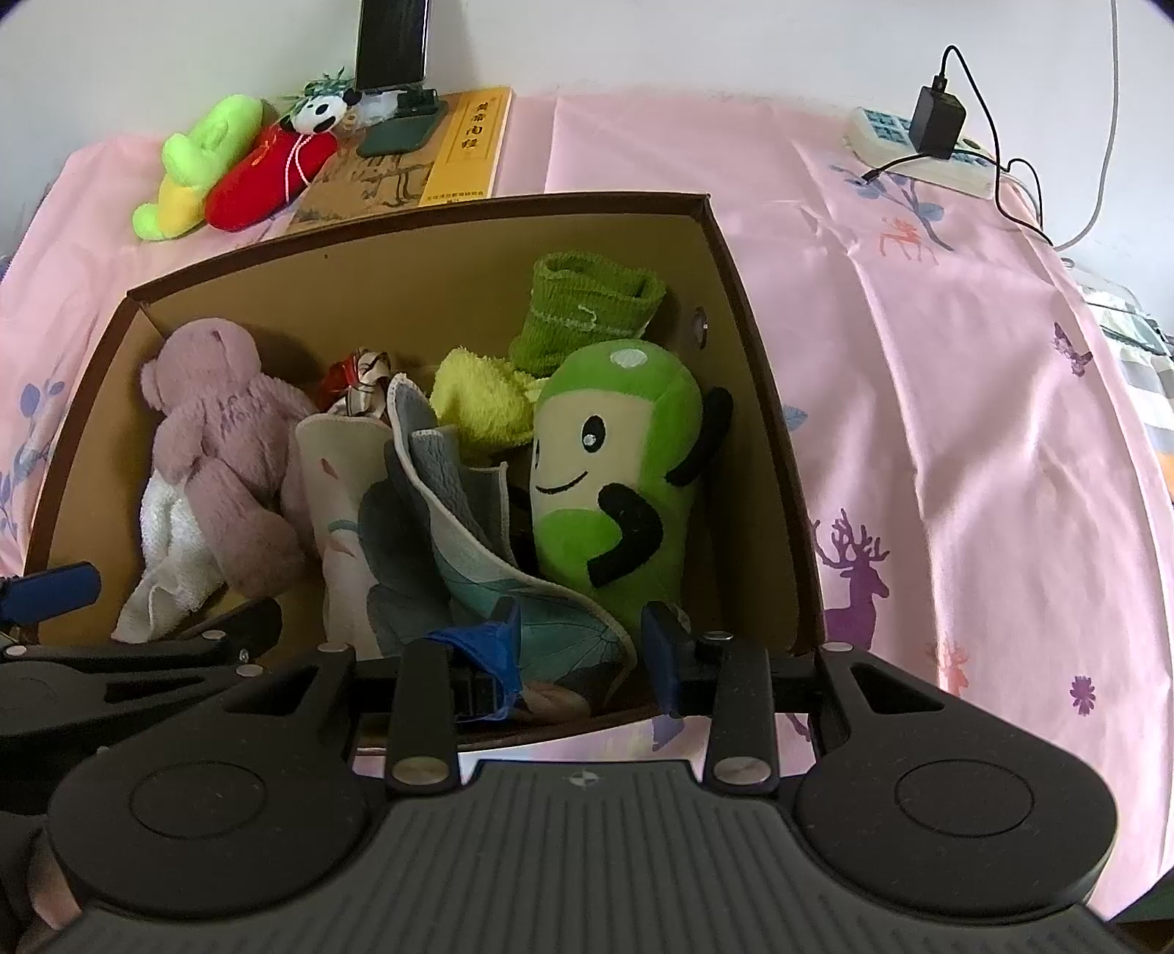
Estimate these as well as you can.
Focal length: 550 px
Question: Let's figure out how wide the green smiling plush is. (Unit: cm) Answer in JSON.
Answer: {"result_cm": 6.7}

Question: Compare the depth of the mauve teddy bear and the brown cardboard box @ 422,282. Which is farther? Answer in JSON.
Answer: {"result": "brown cardboard box"}

Question: how big is the green smiling plush lengthwise
(Unit: cm) Answer in JSON.
Answer: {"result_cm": 10.6}

